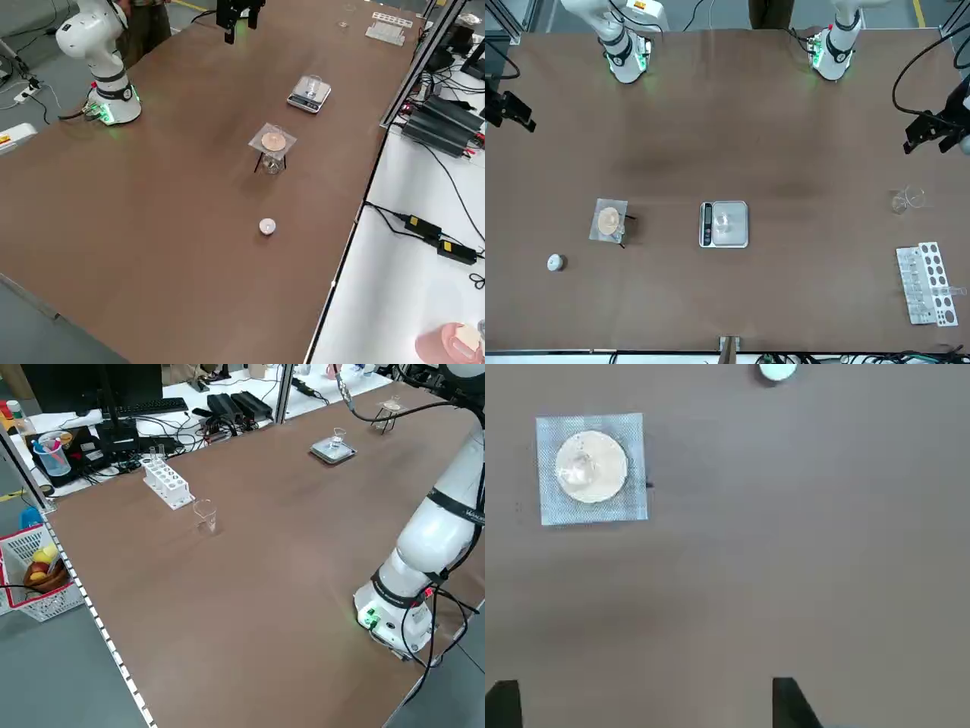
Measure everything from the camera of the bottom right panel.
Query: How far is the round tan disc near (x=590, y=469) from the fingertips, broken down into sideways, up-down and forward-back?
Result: Left by 9.0 centimetres; up by 8.5 centimetres; forward by 35.4 centimetres.
